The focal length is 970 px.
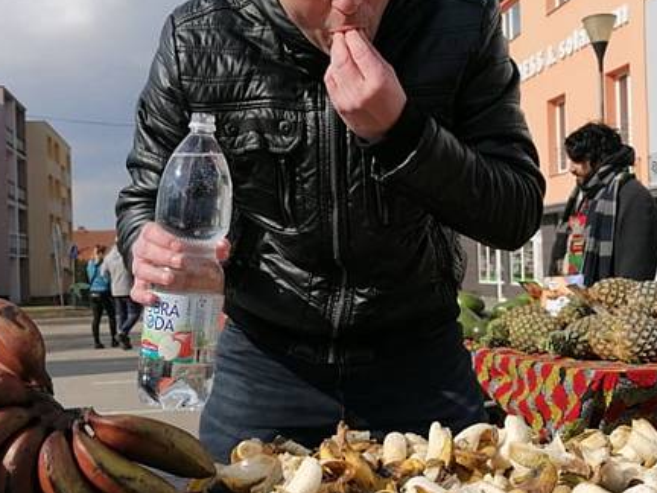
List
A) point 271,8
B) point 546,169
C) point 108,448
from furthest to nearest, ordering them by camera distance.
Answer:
point 546,169 > point 271,8 > point 108,448

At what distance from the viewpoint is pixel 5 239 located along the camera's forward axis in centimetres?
5802

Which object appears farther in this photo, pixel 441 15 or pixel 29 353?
pixel 441 15

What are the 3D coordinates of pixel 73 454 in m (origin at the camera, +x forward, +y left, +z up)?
(1.45, 0.38, -0.31)

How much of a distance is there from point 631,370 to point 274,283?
5.81 feet

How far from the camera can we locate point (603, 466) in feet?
5.04

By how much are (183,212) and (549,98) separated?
2462 centimetres

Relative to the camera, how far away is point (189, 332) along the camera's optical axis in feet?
7.22

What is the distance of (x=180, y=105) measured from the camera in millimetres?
2353

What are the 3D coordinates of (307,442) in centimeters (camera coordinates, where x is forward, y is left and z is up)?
(244, 5, -49)

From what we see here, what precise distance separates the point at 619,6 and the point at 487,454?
21072mm

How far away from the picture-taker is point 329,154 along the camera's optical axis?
2161 mm

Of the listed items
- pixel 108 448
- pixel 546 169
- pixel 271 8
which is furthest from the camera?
pixel 546 169

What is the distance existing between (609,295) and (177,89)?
2856 millimetres

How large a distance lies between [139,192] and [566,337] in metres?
2.30

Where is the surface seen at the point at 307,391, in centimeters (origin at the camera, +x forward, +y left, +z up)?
(241, 5, -36)

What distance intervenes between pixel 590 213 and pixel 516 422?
4034mm

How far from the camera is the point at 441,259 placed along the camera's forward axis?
2352 millimetres

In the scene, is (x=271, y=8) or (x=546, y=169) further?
(x=546, y=169)

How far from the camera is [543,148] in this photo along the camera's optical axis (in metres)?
27.5

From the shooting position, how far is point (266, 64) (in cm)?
223

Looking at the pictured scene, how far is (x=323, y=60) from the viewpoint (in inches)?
86.1

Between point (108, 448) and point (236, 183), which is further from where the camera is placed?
point (236, 183)
